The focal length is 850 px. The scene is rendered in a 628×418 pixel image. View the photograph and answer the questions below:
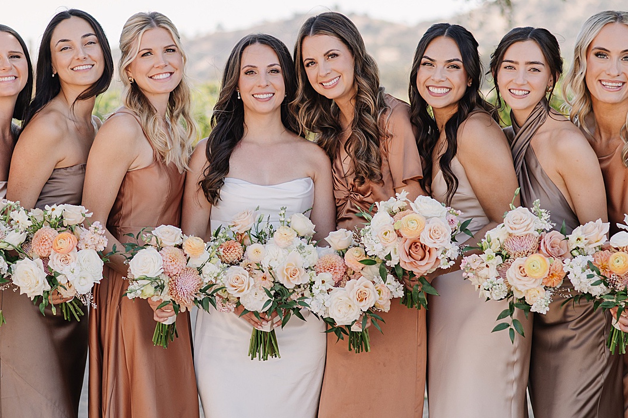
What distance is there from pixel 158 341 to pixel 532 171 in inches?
86.1

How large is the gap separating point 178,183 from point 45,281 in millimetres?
1078

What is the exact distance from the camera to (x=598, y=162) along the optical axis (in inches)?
185

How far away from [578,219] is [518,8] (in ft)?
156

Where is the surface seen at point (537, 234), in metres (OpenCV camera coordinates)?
(1.05, 0.12, 4.08)

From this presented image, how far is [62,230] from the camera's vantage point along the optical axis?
4.13 meters

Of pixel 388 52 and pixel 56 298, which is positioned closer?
pixel 56 298

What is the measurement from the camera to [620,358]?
4593mm

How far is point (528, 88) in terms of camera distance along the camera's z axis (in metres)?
4.69

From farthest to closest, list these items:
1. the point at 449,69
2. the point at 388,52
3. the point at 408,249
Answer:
the point at 388,52
the point at 449,69
the point at 408,249

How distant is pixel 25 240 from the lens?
4.07m

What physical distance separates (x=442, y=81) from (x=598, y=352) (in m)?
1.65

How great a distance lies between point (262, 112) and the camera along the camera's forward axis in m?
4.84

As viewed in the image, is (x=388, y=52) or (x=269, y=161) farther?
(x=388, y=52)

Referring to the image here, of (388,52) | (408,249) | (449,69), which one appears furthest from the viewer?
(388,52)

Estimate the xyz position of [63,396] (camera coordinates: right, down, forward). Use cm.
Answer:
(-132, 99, 438)

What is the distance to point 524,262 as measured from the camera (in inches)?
157

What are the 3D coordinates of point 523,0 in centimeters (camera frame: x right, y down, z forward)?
(1261, -1260, 5250)

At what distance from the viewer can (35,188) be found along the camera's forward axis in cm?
452

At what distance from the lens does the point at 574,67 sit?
4.93 m

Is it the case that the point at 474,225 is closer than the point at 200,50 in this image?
Yes

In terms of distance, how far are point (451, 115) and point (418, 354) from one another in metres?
1.37

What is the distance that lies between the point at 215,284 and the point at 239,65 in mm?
1402
